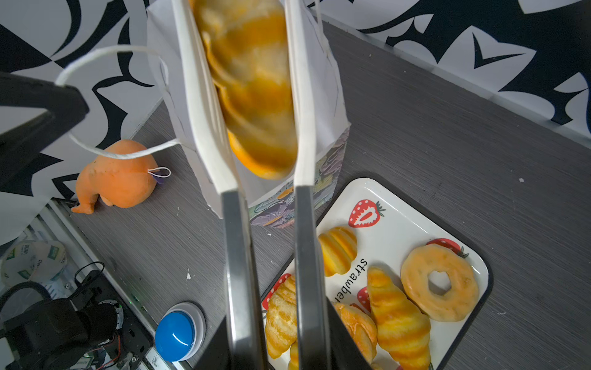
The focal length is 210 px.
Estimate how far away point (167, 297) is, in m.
0.409
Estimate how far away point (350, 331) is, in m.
0.316
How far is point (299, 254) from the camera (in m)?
0.073
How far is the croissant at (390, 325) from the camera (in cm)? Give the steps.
Physical size ~ 7.3 cm
Edges: (377, 338), (413, 303)
Size in the image = sqrt((413 - 377)**2 + (338 - 303)**2) = 50 px
Depth = focal length * physical size / size in the image = 210 * 7.3 / 50 = 30.7 cm
